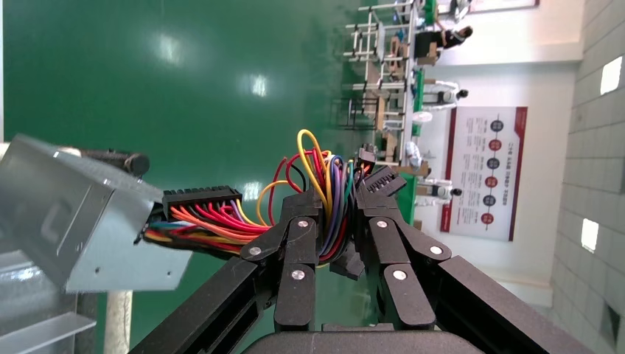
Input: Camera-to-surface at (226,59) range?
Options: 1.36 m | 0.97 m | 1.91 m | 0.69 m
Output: 1.91 m
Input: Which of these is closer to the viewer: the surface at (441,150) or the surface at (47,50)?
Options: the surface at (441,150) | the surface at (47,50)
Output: the surface at (47,50)
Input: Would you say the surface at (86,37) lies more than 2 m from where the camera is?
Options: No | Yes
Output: No
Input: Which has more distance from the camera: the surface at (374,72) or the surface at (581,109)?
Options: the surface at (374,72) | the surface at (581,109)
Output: the surface at (581,109)
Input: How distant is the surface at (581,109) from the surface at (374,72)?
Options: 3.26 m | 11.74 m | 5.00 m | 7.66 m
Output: 5.00 m
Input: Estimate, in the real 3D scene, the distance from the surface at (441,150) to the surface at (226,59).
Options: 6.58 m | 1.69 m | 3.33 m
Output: 6.58 m
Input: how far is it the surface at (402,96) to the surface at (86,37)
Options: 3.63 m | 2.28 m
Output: 3.63 m
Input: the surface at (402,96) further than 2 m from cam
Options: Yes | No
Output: Yes
